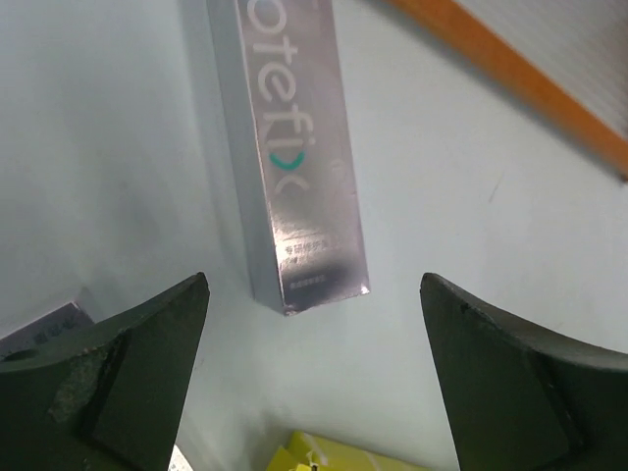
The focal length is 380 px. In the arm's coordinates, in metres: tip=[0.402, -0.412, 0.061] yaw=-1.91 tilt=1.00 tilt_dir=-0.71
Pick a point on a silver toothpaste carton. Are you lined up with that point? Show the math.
Silver toothpaste carton: at (276, 44)
Where the gripper would land if lowered straight down: (295, 280)
Gap right in the image ~ -0.009 m
Gap up in the image ~ 0.099 m
Image right, in the arm's axes = (cos(yaw), sin(yaw)) = (cos(-1.91), sin(-1.91)) = (-0.333, -0.943)
Image up, in the arm's axes = (-sin(yaw), cos(yaw)) = (0.943, -0.333)
Move = gap right * image right + gap up * image up = -0.009 * (-0.333, -0.943) + 0.099 * (0.943, -0.333) = (0.096, -0.024) m
Goal = tip + move = (0.402, -0.412) + (0.096, -0.024) = (0.498, -0.436) m
Distance to move = sqrt(0.096**2 + (-0.024)**2) = 0.099 m
Lined up (within 0.02 m)? 0.099 >= 0.02, so no
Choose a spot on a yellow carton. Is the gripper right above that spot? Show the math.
Yellow carton: at (308, 453)
Where the gripper would land if lowered straight down: (295, 280)
Gap right in the image ~ 0.011 m
Gap up in the image ~ -0.081 m
Image right, in the arm's axes = (cos(yaw), sin(yaw)) = (cos(-1.91), sin(-1.91)) = (-0.333, -0.943)
Image up, in the arm's axes = (-sin(yaw), cos(yaw)) = (0.943, -0.333)
Move = gap right * image right + gap up * image up = 0.011 * (-0.333, -0.943) + (-0.081) * (0.943, -0.333) = (-0.080, 0.017) m
Goal = tip + move = (0.402, -0.412) + (-0.080, 0.017) = (0.322, -0.395) m
Distance to move = sqrt((-0.080)**2 + 0.017**2) = 0.082 m
Lined up (within 0.02 m)? 0.082 >= 0.02, so no
